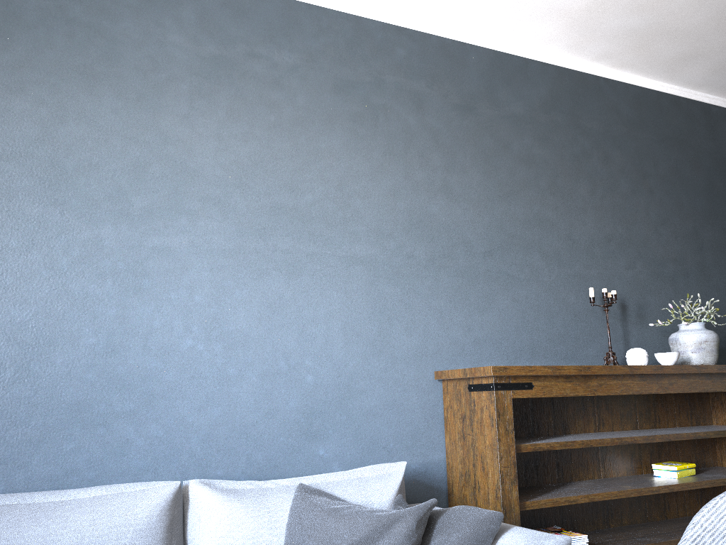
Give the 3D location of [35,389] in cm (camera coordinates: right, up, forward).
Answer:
(-119, -39, 228)

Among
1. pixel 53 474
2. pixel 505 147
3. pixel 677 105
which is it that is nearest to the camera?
pixel 53 474

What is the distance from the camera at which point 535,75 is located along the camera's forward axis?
3.61 metres

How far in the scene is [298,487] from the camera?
2.26 metres

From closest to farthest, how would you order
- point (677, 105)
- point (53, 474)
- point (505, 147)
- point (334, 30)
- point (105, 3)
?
point (53, 474)
point (105, 3)
point (334, 30)
point (505, 147)
point (677, 105)

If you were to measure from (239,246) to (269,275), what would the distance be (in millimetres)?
175

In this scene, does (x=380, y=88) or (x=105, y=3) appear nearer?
(x=105, y=3)

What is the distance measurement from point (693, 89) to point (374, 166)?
2493 millimetres

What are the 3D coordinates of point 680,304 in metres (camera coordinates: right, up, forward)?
(1.74, -0.12, 3.44)

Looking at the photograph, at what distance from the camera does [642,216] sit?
3.78 meters

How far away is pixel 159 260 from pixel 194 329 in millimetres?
312

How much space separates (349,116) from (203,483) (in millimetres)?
1793

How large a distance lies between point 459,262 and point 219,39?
1541 millimetres

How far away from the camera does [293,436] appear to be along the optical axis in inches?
104

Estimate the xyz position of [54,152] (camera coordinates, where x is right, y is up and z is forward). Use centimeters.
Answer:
(-120, 50, 245)

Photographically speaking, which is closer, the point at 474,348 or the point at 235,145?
the point at 235,145

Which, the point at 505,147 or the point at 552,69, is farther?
the point at 552,69

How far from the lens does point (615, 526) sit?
10.6ft

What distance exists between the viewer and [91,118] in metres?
2.53

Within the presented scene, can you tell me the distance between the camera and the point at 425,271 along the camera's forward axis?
306 centimetres

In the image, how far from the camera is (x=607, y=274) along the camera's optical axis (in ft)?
11.7

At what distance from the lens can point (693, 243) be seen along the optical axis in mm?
3926

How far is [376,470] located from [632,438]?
126cm
